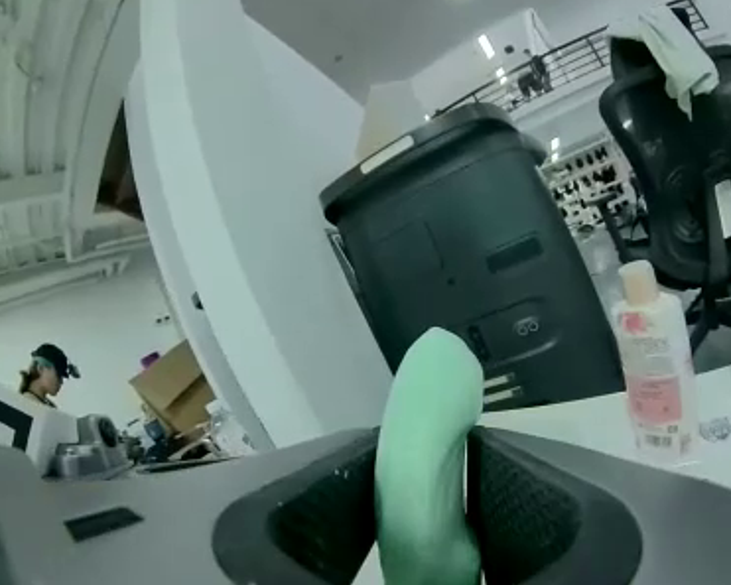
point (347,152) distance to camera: 2.5 meters
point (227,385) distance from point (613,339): 1.5 meters
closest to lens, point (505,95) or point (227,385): Point (227,385)
